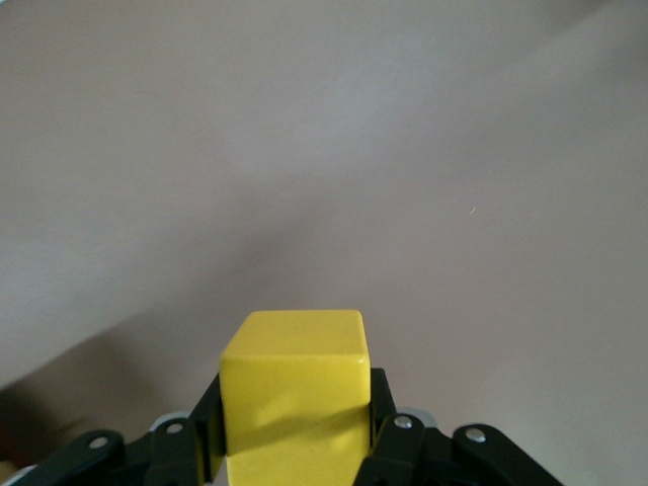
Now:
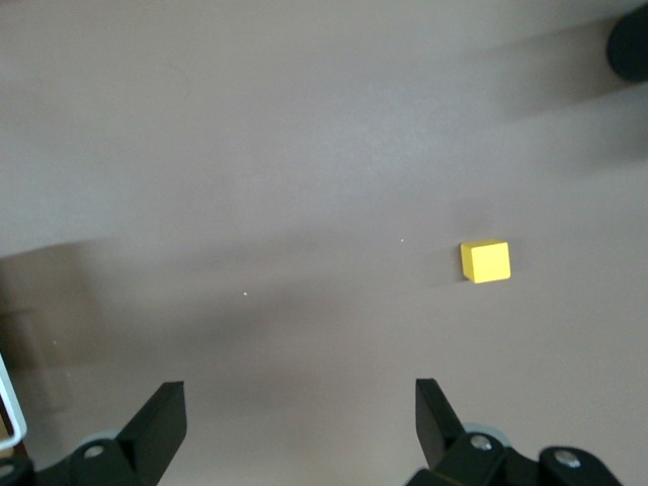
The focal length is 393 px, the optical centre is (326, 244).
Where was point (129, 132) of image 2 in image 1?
[121, 187]
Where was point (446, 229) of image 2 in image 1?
[519, 182]
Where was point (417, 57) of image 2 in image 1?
out of view
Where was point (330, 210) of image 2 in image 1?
[382, 202]
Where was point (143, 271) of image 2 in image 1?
[191, 339]
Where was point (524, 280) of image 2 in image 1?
[621, 212]
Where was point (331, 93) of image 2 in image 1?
[344, 65]
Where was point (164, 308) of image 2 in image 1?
hidden
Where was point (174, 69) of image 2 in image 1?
[149, 95]
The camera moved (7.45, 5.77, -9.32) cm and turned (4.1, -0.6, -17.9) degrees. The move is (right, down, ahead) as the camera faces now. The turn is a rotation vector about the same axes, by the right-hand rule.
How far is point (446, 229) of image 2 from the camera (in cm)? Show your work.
In image 1: (519, 182)
Lens distortion: small
With the camera's turn undone = (519, 182) rotated by (-4.1, 0.6, 17.9) degrees = (529, 273)
Parallax in x = 529 − 446 = 83 px
Pixels from centre = 529 − 326 = 203 px
Depth = (focal length × move right − pixels from centre × move ahead) ÷ parallax = (393 × 7.45 − 203 × (-9.32)) ÷ 83 = (2927.85 − (-1891.96)) ÷ 83 = 4819.81 ÷ 83 = 58.1 cm
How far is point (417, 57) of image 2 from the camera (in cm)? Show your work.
In image 1: out of view, so can't triangulate
Depth by eye ≈ 53.7 cm
